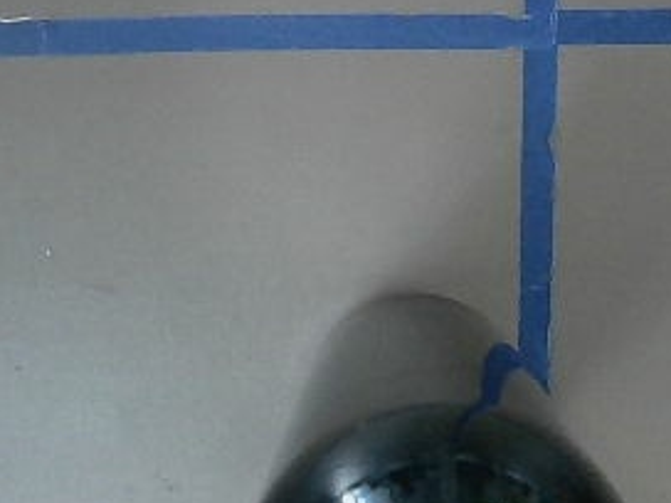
**Question:** Could you check if the spot at (x=316, y=331) is closer to the camera than 0.2 m?
**Answer:** no

**Question:** Distance from camera to the spot at (x=652, y=94): does it exceed 0.1 m?
**Answer:** yes

**Question:** Say the depth of the spot at (x=363, y=304).
**Answer:** 0.341 m

**Question:** Tell which is farther away: the spot at (x=494, y=319) or the spot at (x=381, y=442).
**Answer:** the spot at (x=494, y=319)

